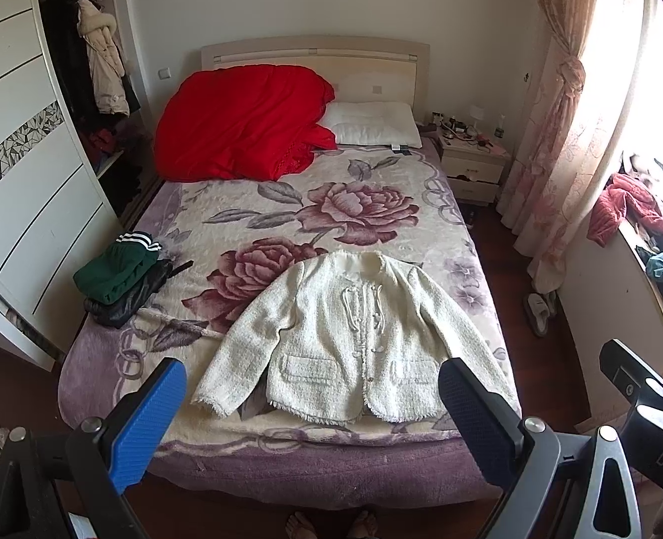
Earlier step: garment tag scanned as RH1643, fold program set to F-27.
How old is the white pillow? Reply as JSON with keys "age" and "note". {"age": null, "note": "can't tell the pillow's age from a photo"}
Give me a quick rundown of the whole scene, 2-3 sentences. It's a bedroom with a bed covered by a floral blanket, and a cream jacket is laid out flat near the foot. A bunched red quilt and a white pillow are at the head, with dark folded clothes on the left edge. There's a wardrobe on the left, a cluttered nightstand by the bed, and a curtained window on the right.
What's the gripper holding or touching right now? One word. Nothing
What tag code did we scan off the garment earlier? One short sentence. The garment tag was scanned as RH1643.
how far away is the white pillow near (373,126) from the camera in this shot roughly 134.5 centimeters
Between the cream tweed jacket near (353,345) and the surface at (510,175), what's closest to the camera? the cream tweed jacket near (353,345)
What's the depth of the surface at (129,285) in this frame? roughly 71.5 centimeters
